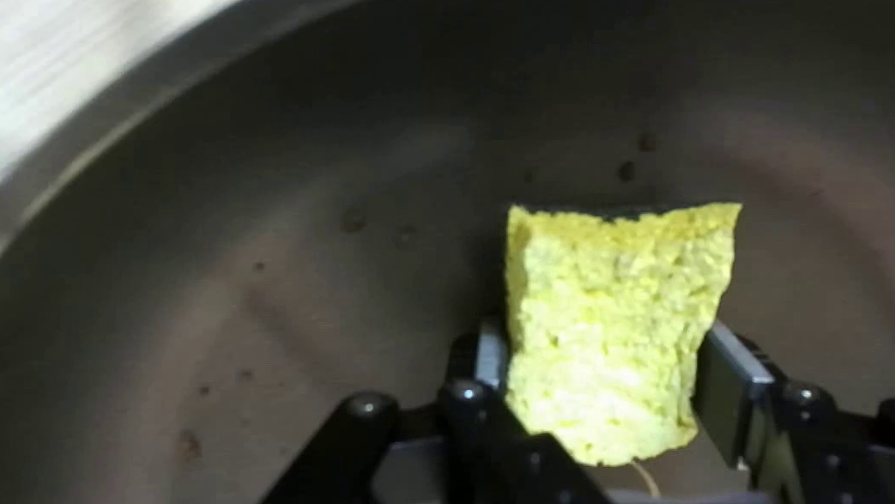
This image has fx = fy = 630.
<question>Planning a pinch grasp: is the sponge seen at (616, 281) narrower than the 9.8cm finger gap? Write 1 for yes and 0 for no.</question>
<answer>1</answer>
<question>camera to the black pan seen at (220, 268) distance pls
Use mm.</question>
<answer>152mm</answer>
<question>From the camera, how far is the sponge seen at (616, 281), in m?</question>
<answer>0.137m</answer>
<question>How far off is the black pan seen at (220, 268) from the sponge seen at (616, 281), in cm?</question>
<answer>9.4cm</answer>
